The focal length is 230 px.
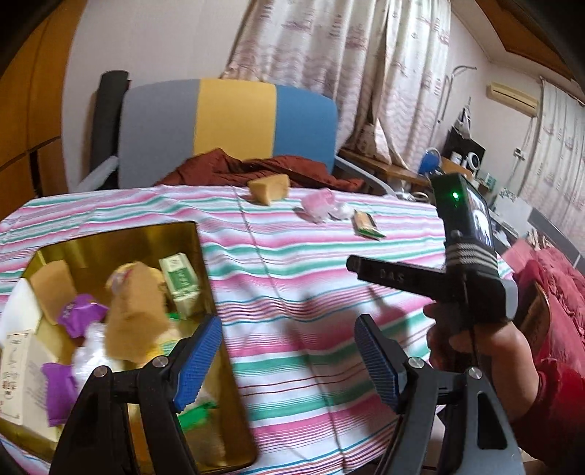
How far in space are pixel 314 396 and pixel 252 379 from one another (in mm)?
57

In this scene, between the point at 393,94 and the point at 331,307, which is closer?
the point at 331,307

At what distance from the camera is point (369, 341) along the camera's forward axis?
0.093m

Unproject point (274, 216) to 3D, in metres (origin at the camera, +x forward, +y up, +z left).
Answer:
(0.432, 0.075, 0.024)

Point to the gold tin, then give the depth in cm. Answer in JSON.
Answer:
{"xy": [205, 278], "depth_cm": 20.7}

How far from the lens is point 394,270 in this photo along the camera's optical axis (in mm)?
152

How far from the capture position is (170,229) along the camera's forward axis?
0.883ft

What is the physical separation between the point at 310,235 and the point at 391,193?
27.31 inches

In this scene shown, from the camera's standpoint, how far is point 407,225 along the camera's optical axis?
552 millimetres

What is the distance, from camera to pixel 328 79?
1037mm

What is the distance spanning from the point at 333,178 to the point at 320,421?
0.775m

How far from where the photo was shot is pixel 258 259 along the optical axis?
31.6cm

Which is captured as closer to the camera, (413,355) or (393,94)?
(413,355)

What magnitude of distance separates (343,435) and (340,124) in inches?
58.36

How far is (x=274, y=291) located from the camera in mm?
271

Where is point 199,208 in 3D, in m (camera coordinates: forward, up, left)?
(0.408, 0.093, 0.172)

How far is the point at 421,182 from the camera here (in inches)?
49.47

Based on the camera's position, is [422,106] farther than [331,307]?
Yes
